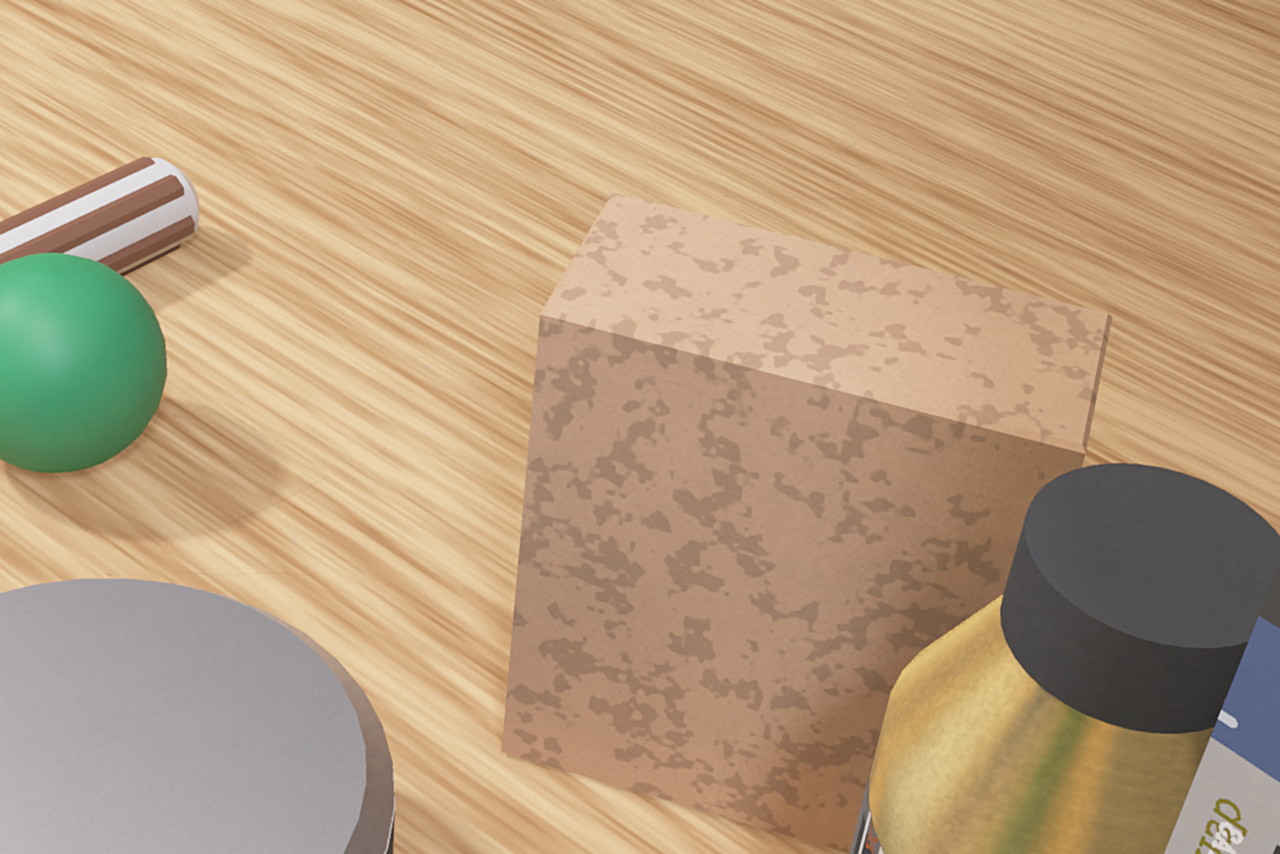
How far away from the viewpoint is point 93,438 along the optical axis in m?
0.364

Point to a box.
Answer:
(768,503)

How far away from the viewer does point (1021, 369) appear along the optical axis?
283mm

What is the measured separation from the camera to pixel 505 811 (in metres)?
0.330

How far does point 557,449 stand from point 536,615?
33 millimetres

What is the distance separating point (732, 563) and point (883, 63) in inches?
10.64

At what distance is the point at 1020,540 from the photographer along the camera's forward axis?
0.749 ft

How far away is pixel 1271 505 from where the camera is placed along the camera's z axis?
0.411 m

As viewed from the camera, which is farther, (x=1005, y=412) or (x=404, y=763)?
(x=404, y=763)

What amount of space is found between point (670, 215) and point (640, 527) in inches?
1.82

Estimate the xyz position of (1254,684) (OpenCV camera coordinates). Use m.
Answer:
(0.050, 0.021, 0.168)

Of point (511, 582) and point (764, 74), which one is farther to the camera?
point (764, 74)

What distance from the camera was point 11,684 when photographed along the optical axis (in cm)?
29.3

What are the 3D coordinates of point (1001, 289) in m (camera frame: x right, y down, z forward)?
(0.052, -0.020, 0.299)

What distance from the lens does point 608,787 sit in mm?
336

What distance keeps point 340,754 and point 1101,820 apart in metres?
0.112

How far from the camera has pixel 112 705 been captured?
0.292 meters

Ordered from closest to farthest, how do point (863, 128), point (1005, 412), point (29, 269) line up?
point (1005, 412) → point (29, 269) → point (863, 128)
